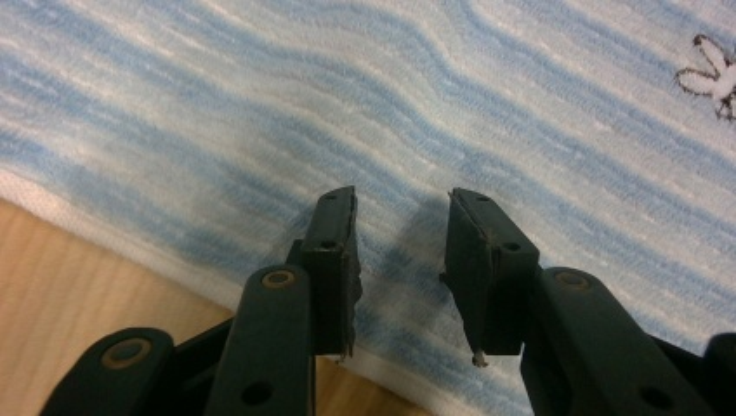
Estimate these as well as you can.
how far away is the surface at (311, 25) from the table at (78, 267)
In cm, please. 10 cm.
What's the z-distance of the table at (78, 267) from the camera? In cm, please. 11 cm.
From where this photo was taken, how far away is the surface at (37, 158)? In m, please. 0.11 m.
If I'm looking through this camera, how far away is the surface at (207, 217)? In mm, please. 115 mm.
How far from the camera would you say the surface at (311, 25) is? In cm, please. 12 cm.
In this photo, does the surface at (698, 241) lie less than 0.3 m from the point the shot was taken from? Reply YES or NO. YES.
